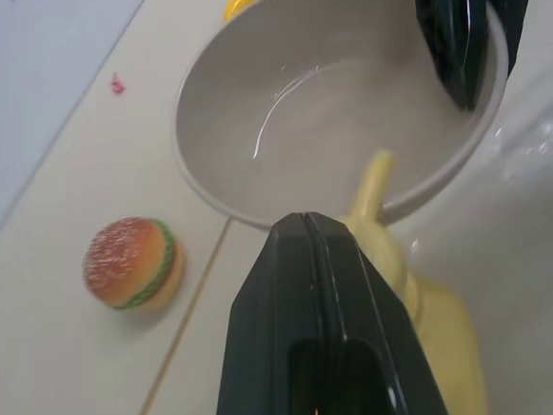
### Tell me the distance from the viewpoint to the spot at (x=150, y=227). Roughly is fine.
31 centimetres

### Depth estimate for the spot at (x=337, y=63), please. Roughly is fine.
20 centimetres

### What's the camera depth reading for the spot at (x=302, y=286)? Roughly is fine.
6 centimetres

### Between the spot at (x=326, y=74) and the spot at (x=477, y=48), what's the distance? Roughly is fine.
9 centimetres

### What is the distance between the spot at (x=123, y=89) and the spot at (x=302, y=286), measured point to point? Roughly is fine.
57 centimetres

